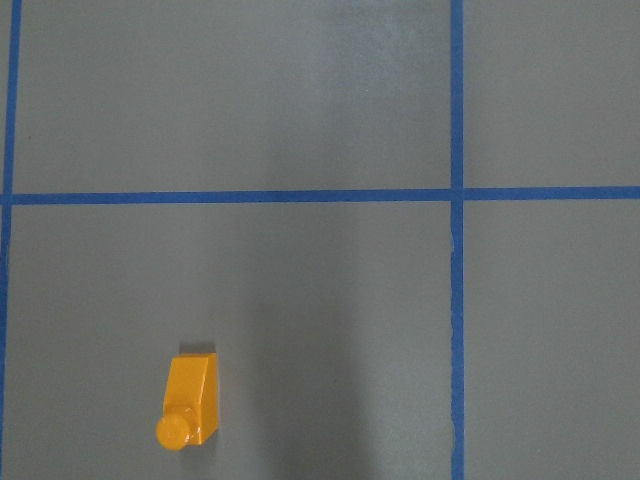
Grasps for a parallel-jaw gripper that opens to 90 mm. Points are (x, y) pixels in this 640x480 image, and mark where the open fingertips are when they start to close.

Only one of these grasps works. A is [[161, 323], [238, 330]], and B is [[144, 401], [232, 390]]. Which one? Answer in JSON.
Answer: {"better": "B", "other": "misses"}

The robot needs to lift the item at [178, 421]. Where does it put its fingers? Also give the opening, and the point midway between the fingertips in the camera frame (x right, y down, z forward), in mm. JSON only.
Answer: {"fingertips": [[157, 399], [218, 398]], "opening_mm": 51, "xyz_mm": [-105, 127, 366]}

